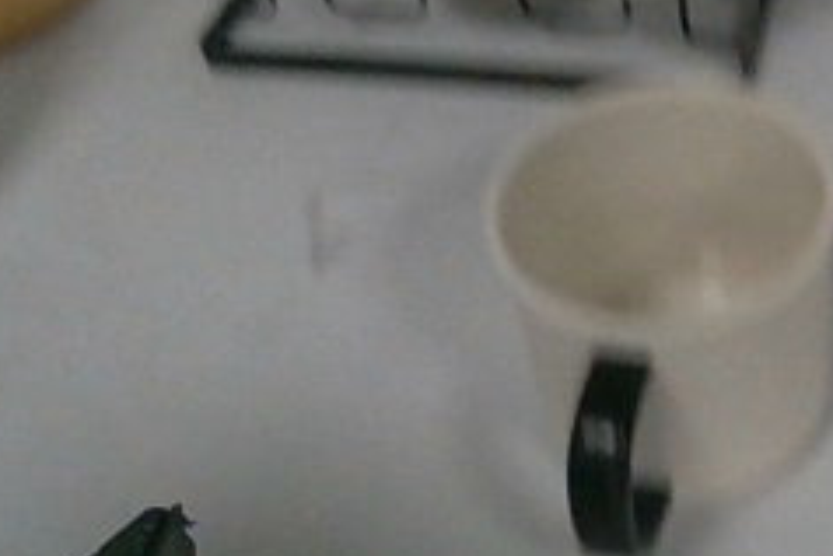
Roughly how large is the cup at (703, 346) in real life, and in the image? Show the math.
True span ≈ 12.1 cm
Edges: (627, 89), (747, 491)
Span in the image = √((747 − 627)² + (491 − 89)²) = 420 px
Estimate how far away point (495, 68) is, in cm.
53.6
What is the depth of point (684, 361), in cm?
35.4
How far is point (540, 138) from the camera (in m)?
0.391
